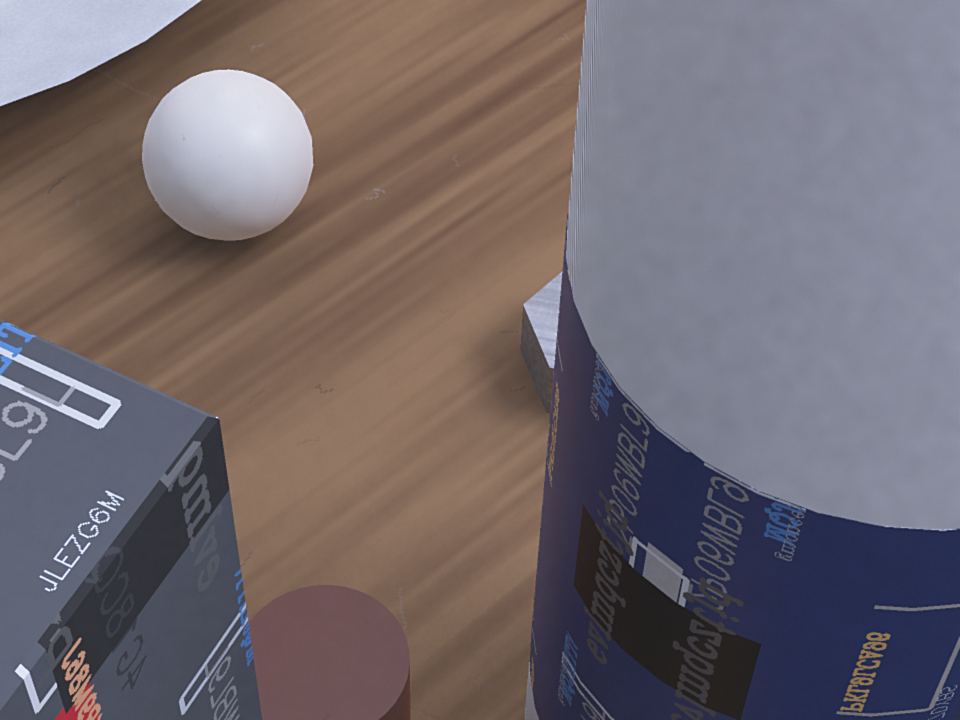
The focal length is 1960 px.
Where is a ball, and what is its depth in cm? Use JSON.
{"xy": [227, 155], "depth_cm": 43.9}
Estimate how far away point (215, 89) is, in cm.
44.5
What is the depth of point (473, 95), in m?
0.501
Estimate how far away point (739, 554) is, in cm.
25.4
